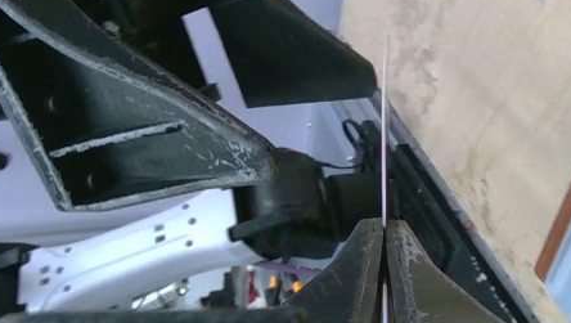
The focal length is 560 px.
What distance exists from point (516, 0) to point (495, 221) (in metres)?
0.15

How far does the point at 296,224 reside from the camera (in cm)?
44.8

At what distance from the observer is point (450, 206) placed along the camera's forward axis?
0.44 m

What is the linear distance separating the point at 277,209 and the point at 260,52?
0.21m

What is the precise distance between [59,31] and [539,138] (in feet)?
0.88

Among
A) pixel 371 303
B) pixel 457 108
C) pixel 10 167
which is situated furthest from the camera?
pixel 10 167

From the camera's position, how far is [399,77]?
0.52 meters

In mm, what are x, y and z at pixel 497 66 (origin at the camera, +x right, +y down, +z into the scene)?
(145, -65, 364)

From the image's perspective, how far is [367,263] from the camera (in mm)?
104

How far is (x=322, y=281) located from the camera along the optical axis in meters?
0.10

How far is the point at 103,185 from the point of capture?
21.7cm

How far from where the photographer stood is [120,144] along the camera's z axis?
0.682 ft

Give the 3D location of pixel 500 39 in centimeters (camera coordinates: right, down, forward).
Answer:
(14.6, -8.3, 35.7)

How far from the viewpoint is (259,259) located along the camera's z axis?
1.512ft

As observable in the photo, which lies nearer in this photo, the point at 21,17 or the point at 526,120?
the point at 21,17

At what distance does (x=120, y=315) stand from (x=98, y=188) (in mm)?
188

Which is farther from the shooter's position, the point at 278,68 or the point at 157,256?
the point at 157,256

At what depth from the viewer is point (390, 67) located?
538 mm

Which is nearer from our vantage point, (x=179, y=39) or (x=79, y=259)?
(x=179, y=39)

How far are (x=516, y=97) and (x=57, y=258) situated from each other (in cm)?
39.7

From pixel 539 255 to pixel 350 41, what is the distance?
1.233ft

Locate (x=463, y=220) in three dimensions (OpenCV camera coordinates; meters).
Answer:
(0.139, 0.047, 0.423)

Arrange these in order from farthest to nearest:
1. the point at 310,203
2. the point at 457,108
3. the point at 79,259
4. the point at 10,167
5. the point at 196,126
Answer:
the point at 10,167, the point at 79,259, the point at 310,203, the point at 457,108, the point at 196,126
